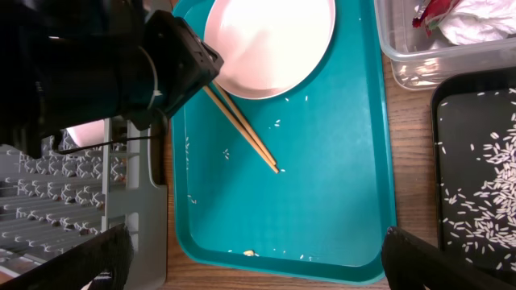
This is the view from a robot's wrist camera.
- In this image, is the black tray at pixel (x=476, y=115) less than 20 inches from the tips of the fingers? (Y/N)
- Y
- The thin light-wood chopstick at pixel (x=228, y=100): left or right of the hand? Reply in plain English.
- Measured against the claw, the thin light-wood chopstick at pixel (x=228, y=100) lies left.
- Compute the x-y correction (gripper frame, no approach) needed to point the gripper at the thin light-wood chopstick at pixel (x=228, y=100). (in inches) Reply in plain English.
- Aligning the claw with the thin light-wood chopstick at pixel (x=228, y=100) in the end effector's frame takes 1.6 inches left and 1.1 inches down.
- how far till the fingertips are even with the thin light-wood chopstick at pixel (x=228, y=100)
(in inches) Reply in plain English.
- Only counting the approach direction, the thin light-wood chopstick at pixel (x=228, y=100) is forward of the fingertip plane by 11.7 inches.
